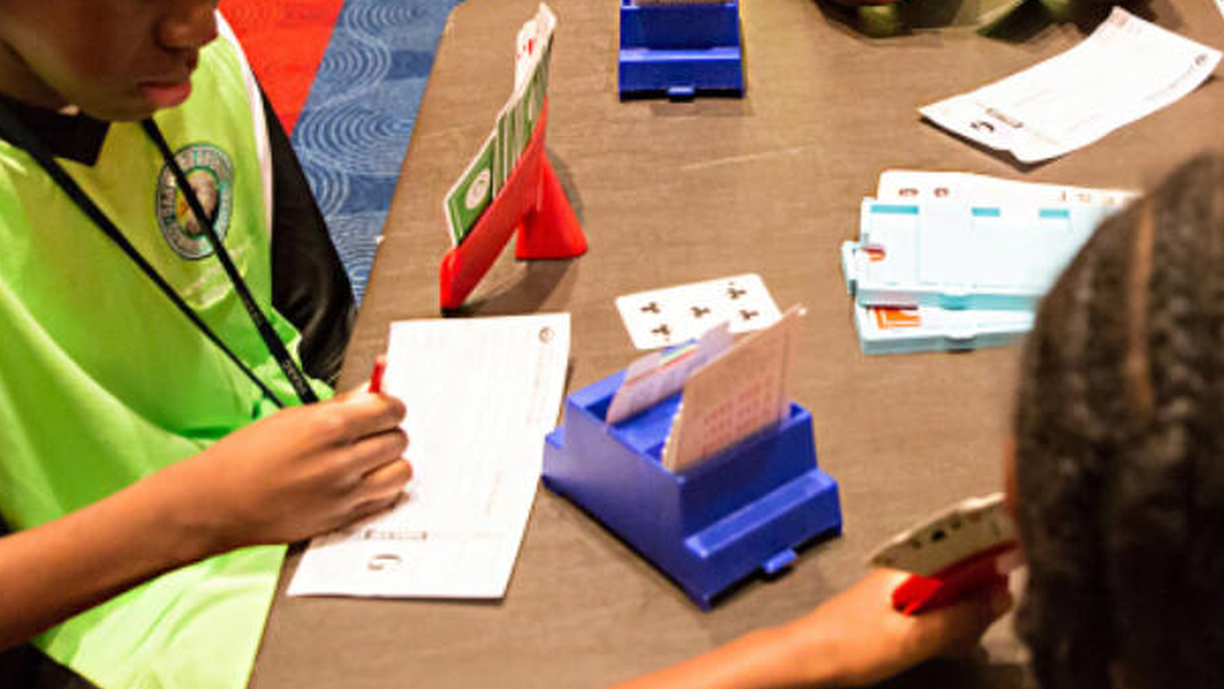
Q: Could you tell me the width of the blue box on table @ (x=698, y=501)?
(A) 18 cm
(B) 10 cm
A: B
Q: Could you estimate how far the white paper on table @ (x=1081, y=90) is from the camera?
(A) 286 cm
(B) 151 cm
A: B
